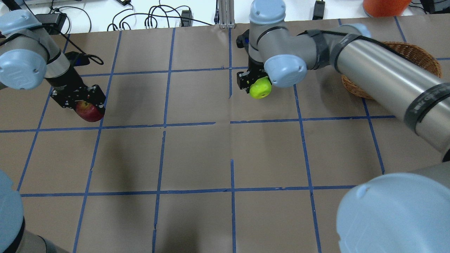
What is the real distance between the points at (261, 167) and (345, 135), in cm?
31.0
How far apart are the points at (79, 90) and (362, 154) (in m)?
0.896
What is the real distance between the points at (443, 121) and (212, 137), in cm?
64.7
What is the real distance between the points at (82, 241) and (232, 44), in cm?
88.0
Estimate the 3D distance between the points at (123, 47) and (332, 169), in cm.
95.7
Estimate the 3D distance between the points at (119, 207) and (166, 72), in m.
0.532
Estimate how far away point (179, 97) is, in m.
0.942
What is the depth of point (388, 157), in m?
0.801
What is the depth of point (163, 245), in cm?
72.8
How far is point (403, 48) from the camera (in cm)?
90.8
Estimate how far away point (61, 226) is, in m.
0.769
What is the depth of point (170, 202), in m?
0.777
